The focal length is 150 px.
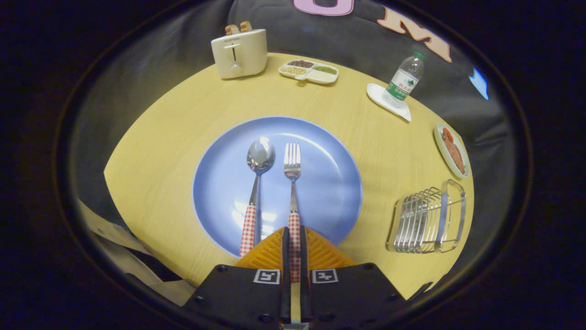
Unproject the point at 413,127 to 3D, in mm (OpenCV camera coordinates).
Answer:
(305, -131, 285)

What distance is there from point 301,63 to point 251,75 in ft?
0.537

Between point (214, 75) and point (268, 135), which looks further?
point (214, 75)

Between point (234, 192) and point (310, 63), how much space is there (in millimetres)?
466

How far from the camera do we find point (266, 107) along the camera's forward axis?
0.867 ft

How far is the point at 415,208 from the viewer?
0.155 meters

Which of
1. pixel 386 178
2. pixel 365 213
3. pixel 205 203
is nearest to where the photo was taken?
pixel 205 203

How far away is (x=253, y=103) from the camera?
26.9 cm

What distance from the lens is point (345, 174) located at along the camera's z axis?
0.629 feet

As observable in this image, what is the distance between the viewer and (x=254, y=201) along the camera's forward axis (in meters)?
0.168

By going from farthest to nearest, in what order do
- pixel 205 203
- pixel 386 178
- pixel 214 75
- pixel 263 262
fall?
pixel 214 75 > pixel 386 178 > pixel 205 203 > pixel 263 262

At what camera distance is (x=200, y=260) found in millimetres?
144

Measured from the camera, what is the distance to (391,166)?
0.226 m

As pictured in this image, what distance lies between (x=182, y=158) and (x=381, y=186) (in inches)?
13.25

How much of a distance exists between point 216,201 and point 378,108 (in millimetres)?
398

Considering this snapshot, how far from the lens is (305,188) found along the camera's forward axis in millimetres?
193

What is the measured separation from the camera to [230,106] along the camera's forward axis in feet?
0.864

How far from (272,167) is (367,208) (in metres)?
0.151

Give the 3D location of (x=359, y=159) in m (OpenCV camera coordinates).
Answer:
(0.103, -0.022, 0.227)

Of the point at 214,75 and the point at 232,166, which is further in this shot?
the point at 214,75

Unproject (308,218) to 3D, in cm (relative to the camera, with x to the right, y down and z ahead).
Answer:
(1.5, 6.7, 17.4)

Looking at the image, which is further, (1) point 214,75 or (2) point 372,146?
(1) point 214,75

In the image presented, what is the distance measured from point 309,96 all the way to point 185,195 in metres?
0.323
